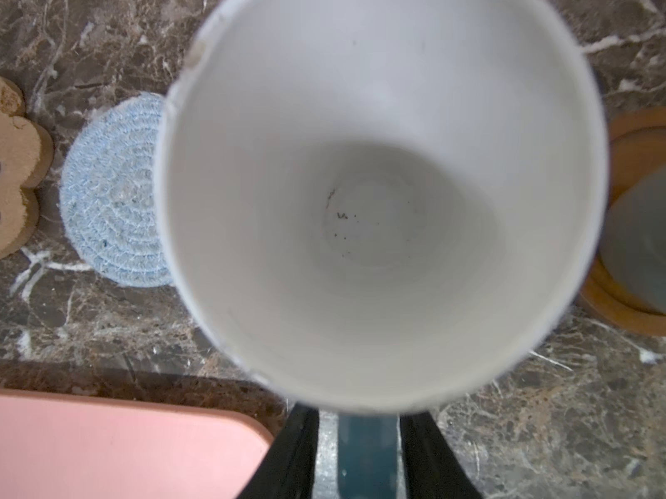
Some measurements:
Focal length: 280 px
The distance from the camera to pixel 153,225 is 17 centimetres.
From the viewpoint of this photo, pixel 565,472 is 14 centimetres away.
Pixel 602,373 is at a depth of 14 centimetres.
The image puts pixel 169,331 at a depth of 18 centimetres.
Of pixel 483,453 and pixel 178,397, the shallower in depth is pixel 483,453.
